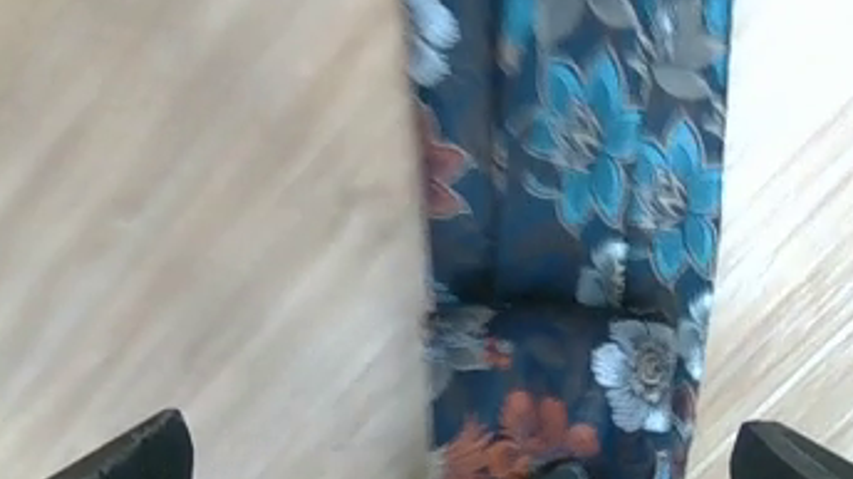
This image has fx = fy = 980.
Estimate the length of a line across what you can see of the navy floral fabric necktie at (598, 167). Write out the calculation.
Real size ≈ 7.3 cm
Edges: (422, 167), (720, 167)
Size in pixels = 720 − 422 = 298 px
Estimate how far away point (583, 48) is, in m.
0.226
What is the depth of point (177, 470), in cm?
13.7
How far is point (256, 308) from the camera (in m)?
0.255
